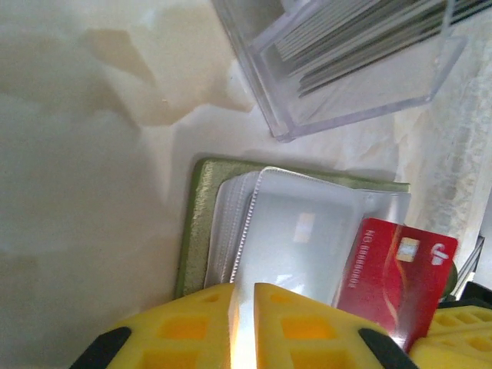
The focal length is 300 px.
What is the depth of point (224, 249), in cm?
8.6
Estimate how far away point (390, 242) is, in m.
0.13
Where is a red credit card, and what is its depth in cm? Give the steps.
Pixel: (398, 265)
Endpoints: (347, 264), (440, 297)
Apparent span = √((440 - 347)² + (297 - 264)²) = 99 px
Real span ≈ 4.5 cm
Distance from the camera = focal length · real span / apparent span = 300 · 4.5 / 99 = 13.6 cm
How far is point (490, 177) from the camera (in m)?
0.46
